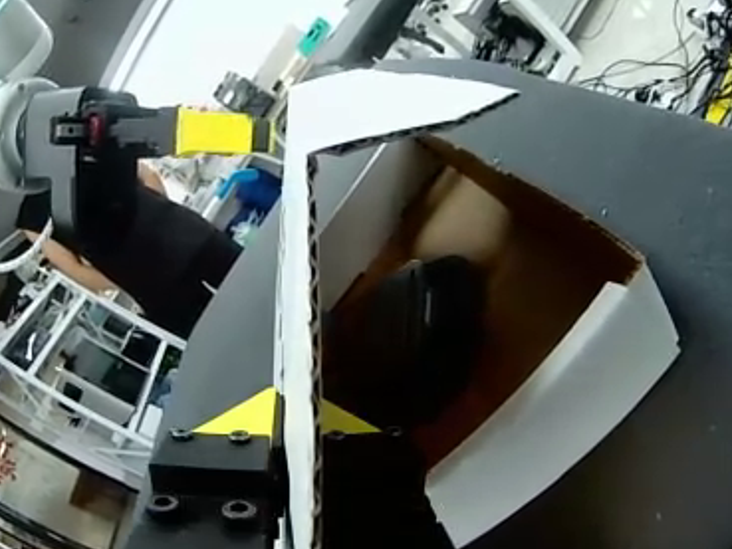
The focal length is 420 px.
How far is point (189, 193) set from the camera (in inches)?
187.40

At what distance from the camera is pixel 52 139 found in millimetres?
176

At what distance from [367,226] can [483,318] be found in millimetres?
122

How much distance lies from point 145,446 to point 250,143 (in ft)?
10.258

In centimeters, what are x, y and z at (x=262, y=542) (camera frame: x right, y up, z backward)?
(-1.5, -4.6, -5.9)

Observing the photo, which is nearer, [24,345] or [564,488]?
[564,488]

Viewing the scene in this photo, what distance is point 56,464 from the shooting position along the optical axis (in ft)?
9.480

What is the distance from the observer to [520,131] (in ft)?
0.639

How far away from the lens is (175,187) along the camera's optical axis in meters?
4.746

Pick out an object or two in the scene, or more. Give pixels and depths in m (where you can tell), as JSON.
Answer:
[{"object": "dark phone stand", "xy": [419, 329], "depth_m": 0.178}, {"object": "box", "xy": [566, 389]}]

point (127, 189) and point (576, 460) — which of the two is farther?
point (127, 189)

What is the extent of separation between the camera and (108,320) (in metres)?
3.367

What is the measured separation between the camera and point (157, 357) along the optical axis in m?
3.181

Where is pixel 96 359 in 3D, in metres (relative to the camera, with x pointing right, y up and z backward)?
(-2.112, -0.736, -2.798)

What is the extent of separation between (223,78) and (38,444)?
405.4cm

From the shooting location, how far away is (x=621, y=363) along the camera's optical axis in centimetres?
9.5

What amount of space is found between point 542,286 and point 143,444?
10.394 feet

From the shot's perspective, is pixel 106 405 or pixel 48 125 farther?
pixel 106 405
